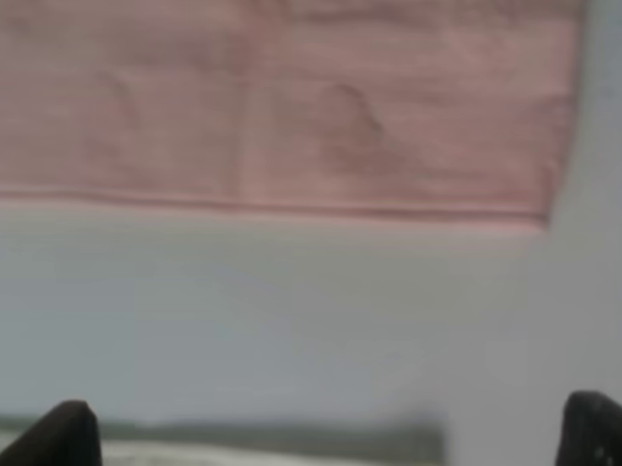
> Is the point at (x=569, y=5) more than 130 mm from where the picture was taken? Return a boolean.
True
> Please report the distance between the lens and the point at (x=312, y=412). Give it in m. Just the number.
0.280
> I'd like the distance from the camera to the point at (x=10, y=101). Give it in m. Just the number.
0.283
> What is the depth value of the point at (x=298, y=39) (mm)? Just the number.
279
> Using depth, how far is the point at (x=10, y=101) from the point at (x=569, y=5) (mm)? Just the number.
210
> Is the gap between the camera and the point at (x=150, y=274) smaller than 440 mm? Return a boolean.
True
